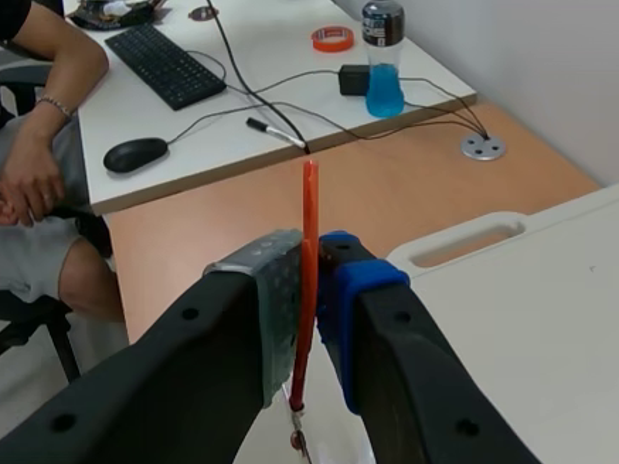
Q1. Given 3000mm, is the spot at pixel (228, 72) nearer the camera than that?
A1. yes

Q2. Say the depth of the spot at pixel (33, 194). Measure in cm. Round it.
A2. ~103cm

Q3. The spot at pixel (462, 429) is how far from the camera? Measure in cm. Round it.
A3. ~7cm

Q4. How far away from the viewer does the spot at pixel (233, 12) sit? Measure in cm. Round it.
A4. ~137cm

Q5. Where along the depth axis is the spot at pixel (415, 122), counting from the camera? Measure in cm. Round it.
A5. ~96cm

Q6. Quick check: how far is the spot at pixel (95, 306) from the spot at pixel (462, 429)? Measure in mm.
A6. ~1195mm

